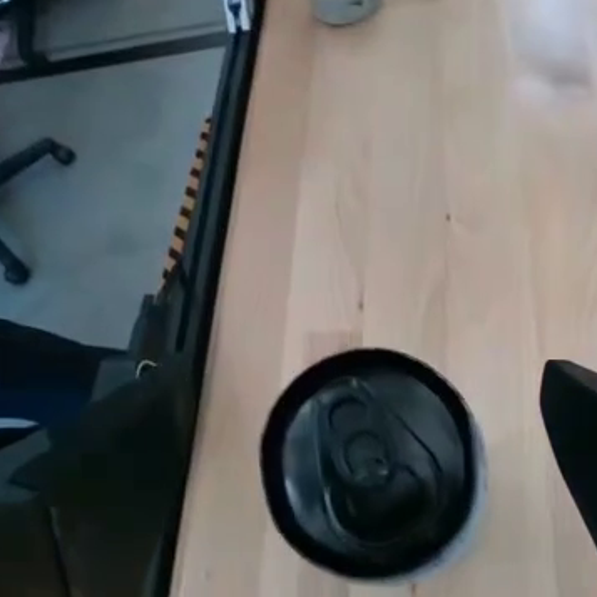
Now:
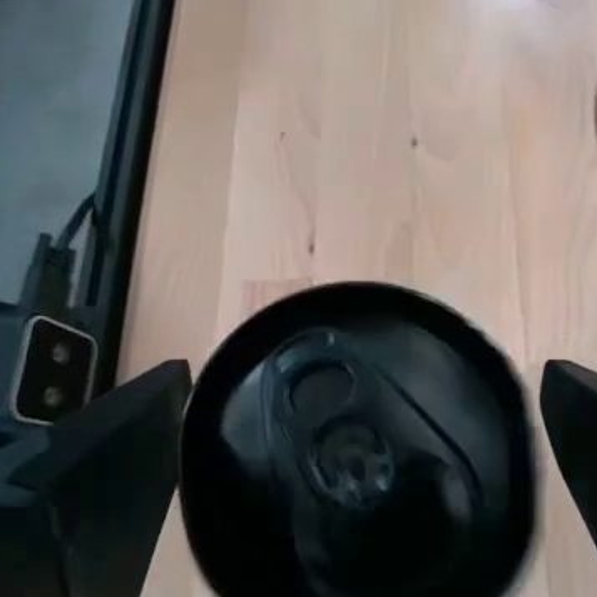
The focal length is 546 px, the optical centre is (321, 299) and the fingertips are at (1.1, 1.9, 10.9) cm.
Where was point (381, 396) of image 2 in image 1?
[385, 421]
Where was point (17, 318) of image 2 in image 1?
[131, 362]
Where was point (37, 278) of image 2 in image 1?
[143, 330]
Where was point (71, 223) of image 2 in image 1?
[165, 284]
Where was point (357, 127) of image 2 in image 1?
[400, 205]
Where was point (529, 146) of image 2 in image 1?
[547, 219]
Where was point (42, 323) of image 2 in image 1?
[147, 366]
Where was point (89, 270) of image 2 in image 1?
[178, 322]
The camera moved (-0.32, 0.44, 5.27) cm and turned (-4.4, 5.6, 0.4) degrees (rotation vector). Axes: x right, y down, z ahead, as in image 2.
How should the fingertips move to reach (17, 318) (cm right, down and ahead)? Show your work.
Same point in image 1: (131, 362)
Lens distortion: small
Corrected for the turn = (131, 362) rotated by (4.4, -5.6, -0.4) degrees = (71, 323)
Parallax in x = 71 - 17 = 54 px
Pixels from centre = 71 - 321 = -250 px
Depth = (focal length · move right - pixels from centre · move ahead) / parallax = (546 · (-0.32) - (-250) · 5.27) / 54 = (-174.72 - (-1317.5)) / 54 = 1142.78 / 54 = 21.2 cm
Right of the camera ≈ -12.0 cm
Down from the camera ≈ 0.7 cm
Offset = (right, down, depth) - fingertips = (-12.0, 0.7, 21.2) - (1.1, 1.9, 10.9) = (-13.1, -1.2, 10.3) cm
Is that point where the fingertips would close? no
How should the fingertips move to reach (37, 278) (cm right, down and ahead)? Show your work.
Same point in image 1: (143, 330)
Lens distortion: small
Corrected for the turn = (143, 330) rotated by (4.4, -5.6, -0.4) degrees = (82, 290)
Parallax in x = 82 - 37 = 45 px
Pixels from centre = 82 - 321 = -239 px
Depth = (focal length · move right - pixels from centre · move ahead) / parallax = (546 · (-0.32) - (-239) · 5.27) / 45 = (-174.72 - (-1259.53)) / 45 = 1084.81 / 45 = 24.1 cm
Right of the camera = (x - centre x) · depth / focal length = (37 - 321) · 24.1 / 546 = -12.5 cm
Down from the camera = (y - centre y) · depth / focal length = (278 - 299) · 24.1 / 546 = -0.9 cm
Offset = (right, down, depth) - fingertips = (-12.5, -0.9, 24.1) - (1.1, 1.9, 10.9) = (-13.6, -2.8, 13.2) cm
Is that point where the fingertips would close? no
